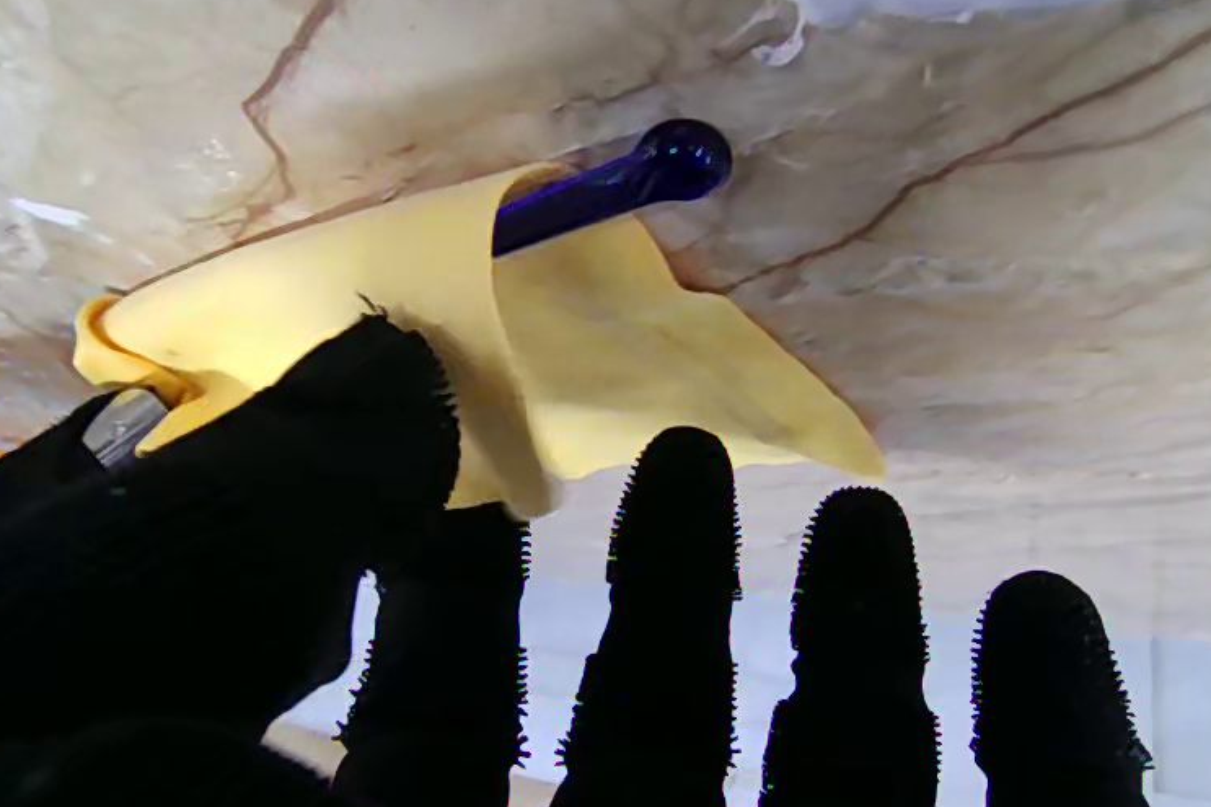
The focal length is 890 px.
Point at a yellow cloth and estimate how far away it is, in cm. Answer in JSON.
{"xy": [220, 330], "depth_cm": 15.0}
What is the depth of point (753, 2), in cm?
7.9
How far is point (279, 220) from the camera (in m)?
0.136
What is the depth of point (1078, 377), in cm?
14.1
